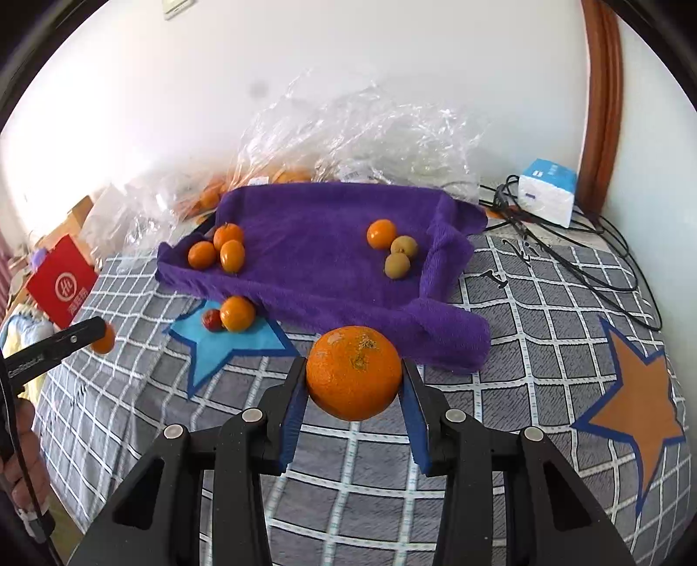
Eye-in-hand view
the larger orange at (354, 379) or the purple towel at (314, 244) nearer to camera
the larger orange
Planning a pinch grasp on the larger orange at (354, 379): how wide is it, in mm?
around 40 mm
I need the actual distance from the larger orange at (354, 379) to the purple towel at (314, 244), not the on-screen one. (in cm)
around 23.7 cm
